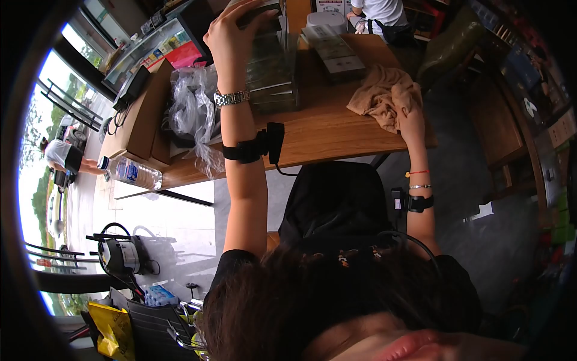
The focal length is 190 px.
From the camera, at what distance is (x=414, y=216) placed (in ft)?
1.153

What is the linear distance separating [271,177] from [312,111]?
33.02 inches

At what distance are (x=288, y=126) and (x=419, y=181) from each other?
0.332 m

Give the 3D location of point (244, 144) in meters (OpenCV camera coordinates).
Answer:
(-0.086, -0.058, 0.269)

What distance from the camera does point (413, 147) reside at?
0.345 meters

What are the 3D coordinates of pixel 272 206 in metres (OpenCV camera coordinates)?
(-0.183, 0.147, 1.160)

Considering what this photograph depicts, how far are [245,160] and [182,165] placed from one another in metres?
0.303

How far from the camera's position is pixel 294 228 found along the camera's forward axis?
571 millimetres

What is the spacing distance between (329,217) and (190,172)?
1.340 ft

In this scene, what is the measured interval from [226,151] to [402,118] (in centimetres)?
38.0

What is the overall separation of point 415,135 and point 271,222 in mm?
975

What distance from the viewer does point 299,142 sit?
0.424m

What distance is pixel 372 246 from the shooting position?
26.2 centimetres

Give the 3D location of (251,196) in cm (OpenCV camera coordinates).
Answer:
(-8.0, 2.1, 29.0)

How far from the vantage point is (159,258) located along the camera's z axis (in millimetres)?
1183

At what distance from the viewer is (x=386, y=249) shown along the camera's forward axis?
248 mm

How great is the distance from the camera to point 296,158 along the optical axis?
415 millimetres

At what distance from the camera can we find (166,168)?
460 mm
